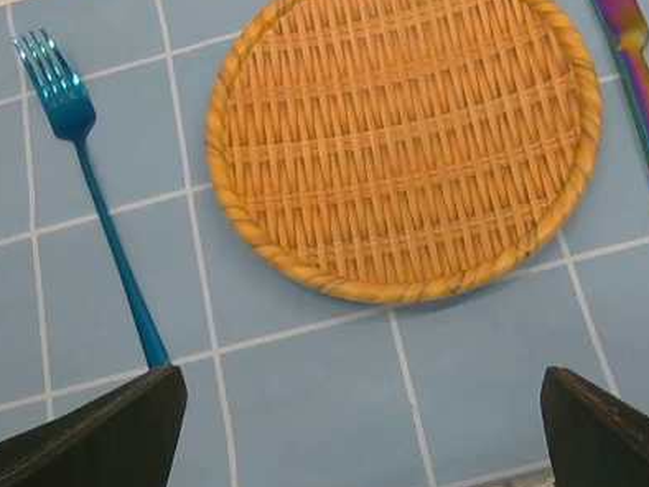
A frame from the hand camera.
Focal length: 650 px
Estimate the camera's range to point (335, 464).
=> 26.6cm.
Estimate the camera's range to point (210, 66).
=> 35.1cm.
Estimate the camera's range to point (410, 407).
=> 26.8cm.
Estimate the camera's range to point (331, 89).
=> 31.9cm.
Estimate the camera's range to point (559, 392).
=> 13.0cm.
Estimate the camera's range to point (485, 10).
=> 30.9cm.
Work out how far point (544, 459) is from the camera's viewpoint.
=> 24.6cm.
What's the as-the-crow-flies distance from point (331, 89) to point (559, 392)?
=> 22.0cm.
